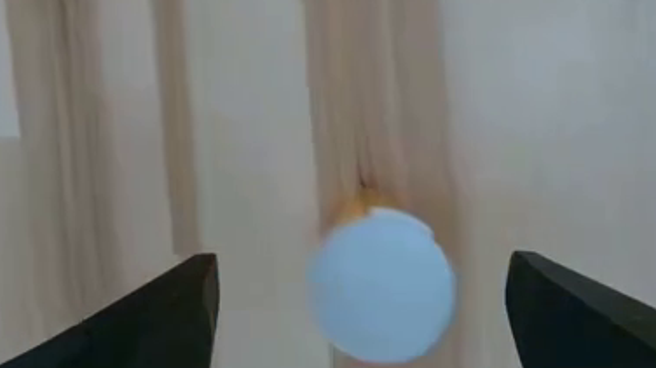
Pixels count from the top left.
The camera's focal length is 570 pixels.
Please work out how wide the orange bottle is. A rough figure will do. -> approximately 3 cm
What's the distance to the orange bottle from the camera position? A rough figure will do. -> approximately 10 cm
